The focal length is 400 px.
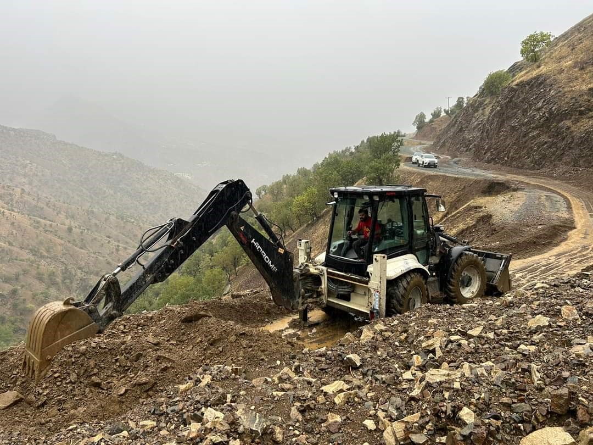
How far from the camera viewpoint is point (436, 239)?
7219 millimetres

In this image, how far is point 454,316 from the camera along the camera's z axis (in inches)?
207

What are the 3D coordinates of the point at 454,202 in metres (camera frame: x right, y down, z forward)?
(9.49, -1.20, 23.77)

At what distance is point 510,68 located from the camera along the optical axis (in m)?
53.6

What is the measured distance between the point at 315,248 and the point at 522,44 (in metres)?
30.5

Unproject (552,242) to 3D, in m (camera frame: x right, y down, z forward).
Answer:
(8.12, 0.64, 12.56)

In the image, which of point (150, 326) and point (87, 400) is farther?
point (150, 326)

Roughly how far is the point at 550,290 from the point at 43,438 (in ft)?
21.4

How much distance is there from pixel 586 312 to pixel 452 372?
2226mm

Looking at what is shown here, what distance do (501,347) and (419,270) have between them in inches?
89.3

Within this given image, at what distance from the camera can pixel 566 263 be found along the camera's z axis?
10.3 m

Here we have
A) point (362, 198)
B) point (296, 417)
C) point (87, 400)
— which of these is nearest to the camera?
point (296, 417)

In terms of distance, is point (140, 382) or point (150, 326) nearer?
point (140, 382)

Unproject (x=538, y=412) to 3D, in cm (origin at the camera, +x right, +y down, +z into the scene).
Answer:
(178, 140, 291)

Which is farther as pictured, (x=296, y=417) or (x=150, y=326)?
(x=150, y=326)

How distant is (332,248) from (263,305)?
6.82ft

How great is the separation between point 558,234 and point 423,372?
1188cm

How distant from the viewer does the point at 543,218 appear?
14961 mm

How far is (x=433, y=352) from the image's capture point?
4.29 m

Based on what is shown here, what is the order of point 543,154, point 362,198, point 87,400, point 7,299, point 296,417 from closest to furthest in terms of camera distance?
1. point 296,417
2. point 87,400
3. point 362,198
4. point 543,154
5. point 7,299

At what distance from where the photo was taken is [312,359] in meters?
4.62

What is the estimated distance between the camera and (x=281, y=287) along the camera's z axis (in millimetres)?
6258

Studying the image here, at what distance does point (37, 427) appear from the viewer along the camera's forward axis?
370 centimetres
